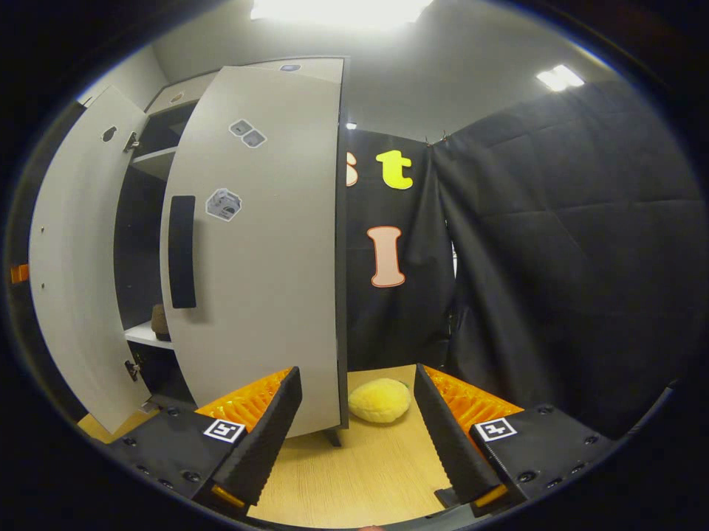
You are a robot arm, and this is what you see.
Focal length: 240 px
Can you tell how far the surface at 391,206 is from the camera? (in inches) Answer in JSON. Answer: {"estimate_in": 44.5}
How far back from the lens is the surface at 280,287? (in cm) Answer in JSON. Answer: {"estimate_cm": 31.8}
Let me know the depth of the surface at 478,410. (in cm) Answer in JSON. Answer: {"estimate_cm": 7.8}
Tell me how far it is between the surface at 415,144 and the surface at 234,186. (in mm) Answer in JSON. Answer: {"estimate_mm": 1295}
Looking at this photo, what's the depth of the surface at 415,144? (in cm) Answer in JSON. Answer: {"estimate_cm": 121.7}
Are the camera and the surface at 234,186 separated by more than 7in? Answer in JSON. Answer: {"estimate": true}
